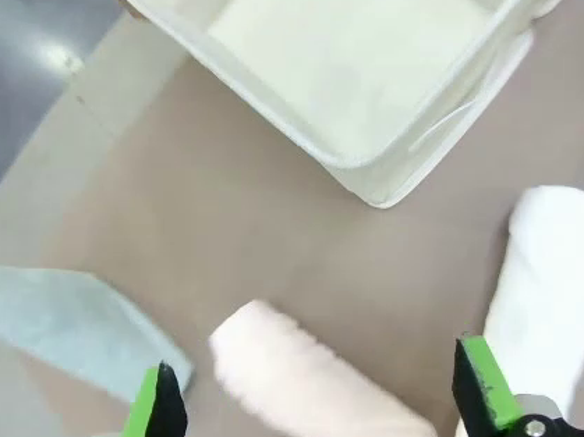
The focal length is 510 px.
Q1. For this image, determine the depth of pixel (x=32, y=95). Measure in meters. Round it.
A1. 1.54 m.

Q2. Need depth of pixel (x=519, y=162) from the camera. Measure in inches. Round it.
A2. 16 in.

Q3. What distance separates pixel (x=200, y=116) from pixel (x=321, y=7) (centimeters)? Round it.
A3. 15 cm.

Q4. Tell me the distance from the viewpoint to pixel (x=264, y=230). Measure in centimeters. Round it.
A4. 43 cm.

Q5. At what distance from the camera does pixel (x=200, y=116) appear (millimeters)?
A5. 448 mm.

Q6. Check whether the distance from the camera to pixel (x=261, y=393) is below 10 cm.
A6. No.

